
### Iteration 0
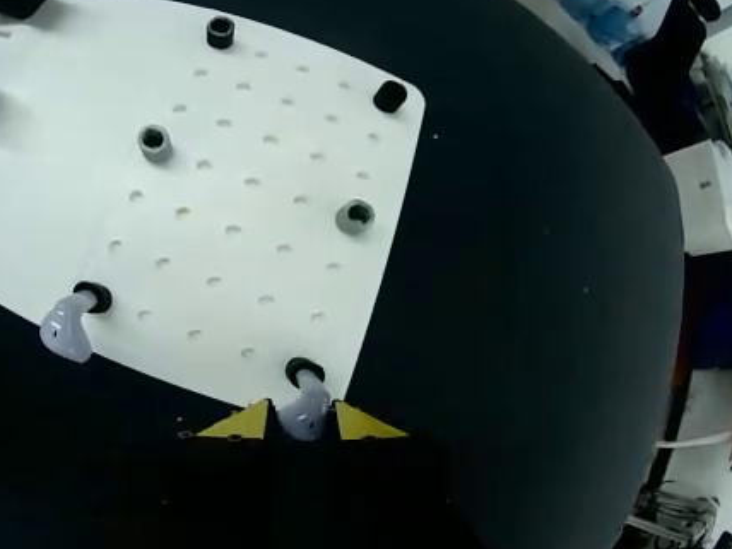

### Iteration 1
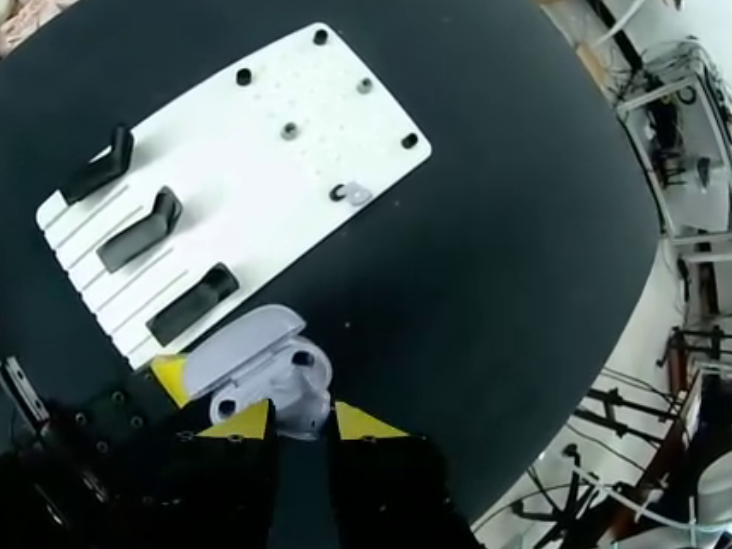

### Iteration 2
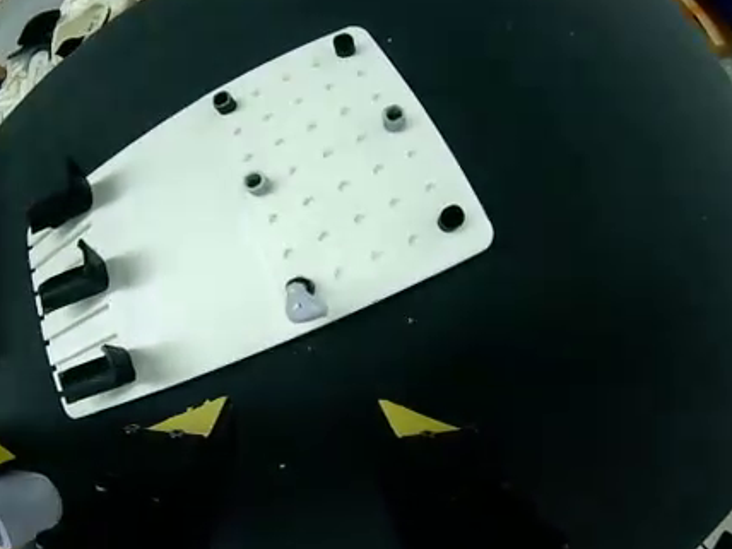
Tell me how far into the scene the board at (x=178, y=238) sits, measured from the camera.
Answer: approx. 18.4 cm
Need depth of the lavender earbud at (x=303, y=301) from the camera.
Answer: approx. 14.3 cm
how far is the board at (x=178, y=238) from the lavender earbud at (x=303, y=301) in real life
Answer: approx. 9.5 cm
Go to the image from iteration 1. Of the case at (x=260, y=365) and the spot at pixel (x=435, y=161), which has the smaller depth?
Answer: the case at (x=260, y=365)
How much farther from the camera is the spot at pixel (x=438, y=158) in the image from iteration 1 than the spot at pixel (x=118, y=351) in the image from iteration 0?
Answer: 20.6 cm
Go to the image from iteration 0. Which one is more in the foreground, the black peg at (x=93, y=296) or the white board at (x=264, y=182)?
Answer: the black peg
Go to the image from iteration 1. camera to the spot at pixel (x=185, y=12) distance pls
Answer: approx. 23.4 cm
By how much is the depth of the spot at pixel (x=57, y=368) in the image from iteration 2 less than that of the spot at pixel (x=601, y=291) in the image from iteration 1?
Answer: 21.3 cm
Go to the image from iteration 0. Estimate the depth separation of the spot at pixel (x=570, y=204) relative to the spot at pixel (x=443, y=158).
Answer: approx. 3.7 cm
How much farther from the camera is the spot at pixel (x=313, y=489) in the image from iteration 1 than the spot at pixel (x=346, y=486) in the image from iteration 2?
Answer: 9.5 cm
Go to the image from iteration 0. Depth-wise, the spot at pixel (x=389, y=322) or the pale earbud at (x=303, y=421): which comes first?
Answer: the pale earbud at (x=303, y=421)
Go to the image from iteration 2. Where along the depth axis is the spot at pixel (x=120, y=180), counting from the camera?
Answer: approx. 19.1 cm
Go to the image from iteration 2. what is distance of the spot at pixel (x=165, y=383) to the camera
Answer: approx. 17.7 cm
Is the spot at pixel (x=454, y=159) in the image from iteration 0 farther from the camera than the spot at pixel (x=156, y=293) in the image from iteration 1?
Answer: no
